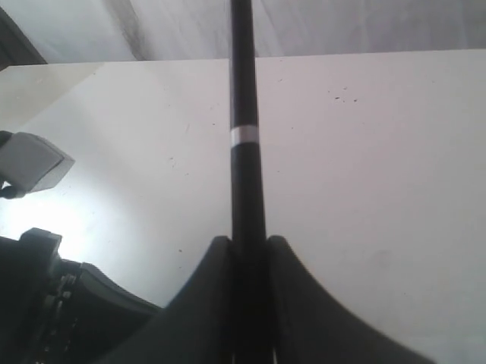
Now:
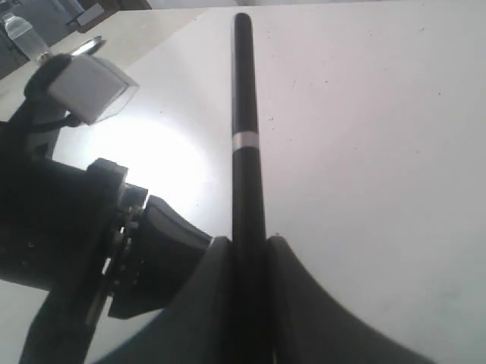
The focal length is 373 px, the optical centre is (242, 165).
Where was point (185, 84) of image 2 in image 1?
[89, 135]
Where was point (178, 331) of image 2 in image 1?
on the gripper
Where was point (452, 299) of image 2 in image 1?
hidden
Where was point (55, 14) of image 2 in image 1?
out of view
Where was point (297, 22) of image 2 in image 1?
[189, 75]
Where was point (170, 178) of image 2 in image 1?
[81, 223]
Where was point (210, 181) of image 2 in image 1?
[121, 219]
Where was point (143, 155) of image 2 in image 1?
[52, 206]
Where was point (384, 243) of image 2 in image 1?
hidden
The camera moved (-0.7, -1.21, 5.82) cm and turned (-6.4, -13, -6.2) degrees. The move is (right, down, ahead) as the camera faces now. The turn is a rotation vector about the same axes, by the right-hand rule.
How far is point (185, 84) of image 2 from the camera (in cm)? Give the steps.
Same point in image 1: (89, 135)
Lens distortion: small
With the camera's turn undone = (89, 135) rotated by (6.4, 13, 6.2) degrees = (185, 84)
Parallax in x = 185 - 185 = 0 px, too small to triangulate
Estimated depth ≈ 55.1 cm
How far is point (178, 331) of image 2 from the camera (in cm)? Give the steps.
Same point in image 1: it moves with the camera, so can't triangulate
Estimated depth ≈ 7.0 cm
